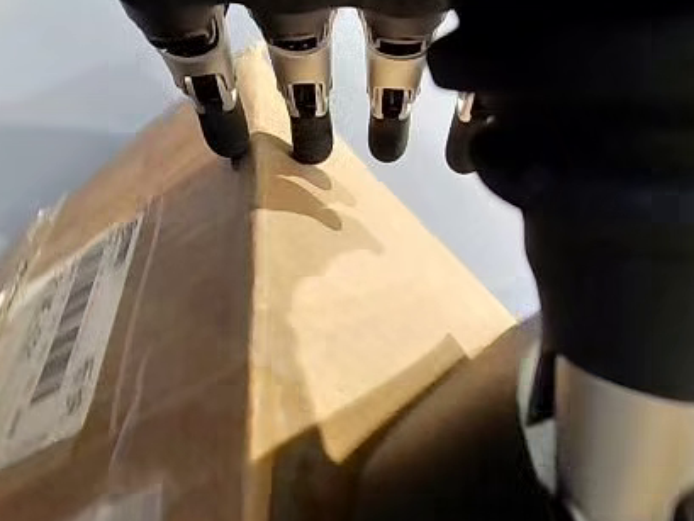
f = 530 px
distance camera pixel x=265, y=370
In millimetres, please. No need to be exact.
101 millimetres
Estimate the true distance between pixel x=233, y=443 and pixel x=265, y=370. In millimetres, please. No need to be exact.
15 millimetres
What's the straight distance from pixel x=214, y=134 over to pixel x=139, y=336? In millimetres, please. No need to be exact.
59 millimetres
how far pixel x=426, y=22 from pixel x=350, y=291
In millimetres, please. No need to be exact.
66 millimetres
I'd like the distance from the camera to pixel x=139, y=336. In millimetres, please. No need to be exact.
136 millimetres
